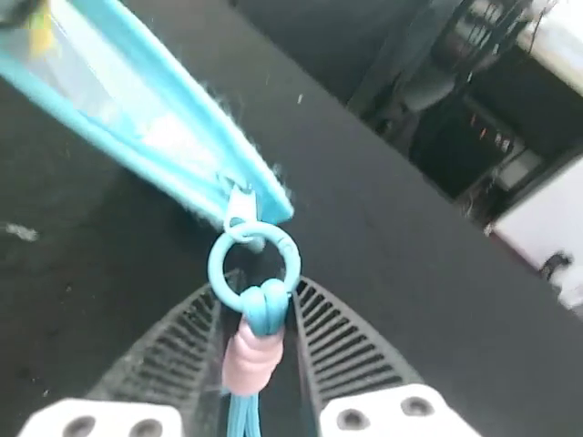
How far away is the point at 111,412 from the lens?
0.074 meters

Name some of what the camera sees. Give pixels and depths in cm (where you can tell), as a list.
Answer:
- slider (240, 205)
- pink bead (250, 355): 12.8 cm

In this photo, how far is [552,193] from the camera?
1.417m

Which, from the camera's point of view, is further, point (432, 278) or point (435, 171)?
point (435, 171)

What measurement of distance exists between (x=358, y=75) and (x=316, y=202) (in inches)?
15.50

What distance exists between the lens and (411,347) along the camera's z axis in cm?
31.3

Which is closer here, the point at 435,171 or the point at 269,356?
the point at 269,356

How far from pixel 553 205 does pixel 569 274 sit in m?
0.276

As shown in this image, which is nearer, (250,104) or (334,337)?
(334,337)

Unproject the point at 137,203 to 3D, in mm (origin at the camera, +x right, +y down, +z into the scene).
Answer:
(-101, -6, 280)

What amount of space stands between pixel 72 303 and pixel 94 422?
0.178m

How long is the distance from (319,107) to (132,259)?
0.276m

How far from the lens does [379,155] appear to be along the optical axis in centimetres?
44.6

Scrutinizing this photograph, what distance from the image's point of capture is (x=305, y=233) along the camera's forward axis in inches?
13.22

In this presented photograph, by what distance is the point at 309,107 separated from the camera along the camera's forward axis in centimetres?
44.5

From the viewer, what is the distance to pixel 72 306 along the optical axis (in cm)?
23.0

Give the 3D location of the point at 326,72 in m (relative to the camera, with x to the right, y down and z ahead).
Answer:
(0.067, -0.236, 0.695)

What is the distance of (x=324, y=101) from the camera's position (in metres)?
0.465
